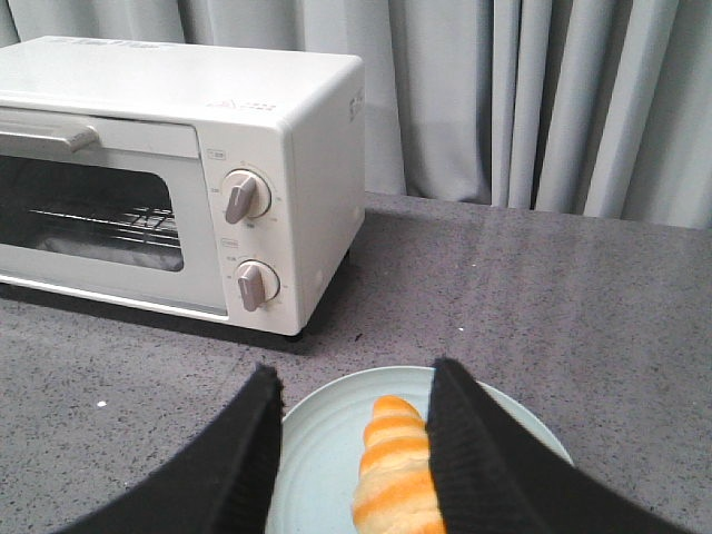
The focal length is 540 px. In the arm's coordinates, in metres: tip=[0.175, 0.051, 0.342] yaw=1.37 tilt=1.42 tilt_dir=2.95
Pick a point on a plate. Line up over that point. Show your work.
Plate: pixel (324, 468)
Spot straight below the gripper: below the picture
Offset right in the picture: about -0.032 m
Offset up in the picture: about 0.163 m
Picture right, in the arm's axes = (cos(yaw), sin(yaw)) = (cos(1.37), sin(1.37)) = (0.199, 0.980)
Picture up, in the arm's axes = (-sin(yaw), cos(yaw)) = (-0.980, 0.199)
Move = offset right * picture right + offset up * picture up = -0.032 * (0.199, 0.980) + 0.163 * (-0.980, 0.199) = (-0.166, 0.001) m
New position = tip + move = (0.175, 0.051) + (-0.166, 0.001) = (0.009, 0.052) m
Length of the move = sqrt((-0.166)^2 + 0.001^2) = 0.166 m
Lined up before the move (within 0.02 m)? 0.166 >= 0.02, so no
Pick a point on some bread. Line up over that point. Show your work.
Bread: pixel (392, 468)
Spot straight below the gripper: below the picture
Offset right in the picture: about 0.012 m
Offset up in the picture: about 0.132 m
Picture right, in the arm's axes = (cos(yaw), sin(yaw)) = (cos(1.37), sin(1.37)) = (0.199, 0.980)
Picture up, in the arm's axes = (-sin(yaw), cos(yaw)) = (-0.980, 0.199)
Move = offset right * picture right + offset up * picture up = 0.012 * (0.199, 0.980) + 0.132 * (-0.980, 0.199) = (-0.127, 0.038) m
New position = tip + move = (0.175, 0.051) + (-0.127, 0.038) = (0.048, 0.089) m
Length of the move = sqrt((-0.127)^2 + 0.038^2) = 0.133 m
Lined up before the move (within 0.02 m)? 0.133 >= 0.02, so no
